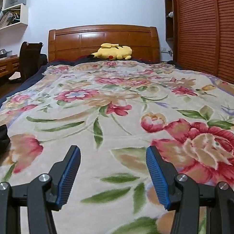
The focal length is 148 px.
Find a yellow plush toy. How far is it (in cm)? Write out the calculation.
Position in the image: (112, 52)
Opposite edges: (96, 50), (132, 53)
Size in the image = √((132 − 96)² + (53 − 50)²) = 36 px
Physical size ≈ 39.9 cm
Depth = focal length × physical size / size in the image = 148 × 39.9 / 36 = 164.0 cm
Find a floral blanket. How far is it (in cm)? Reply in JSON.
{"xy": [115, 104], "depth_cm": 54.4}
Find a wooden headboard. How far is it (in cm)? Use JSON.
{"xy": [103, 39], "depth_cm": 170.0}
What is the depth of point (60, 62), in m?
1.539
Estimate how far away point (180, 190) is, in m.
0.067
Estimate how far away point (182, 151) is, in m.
0.294
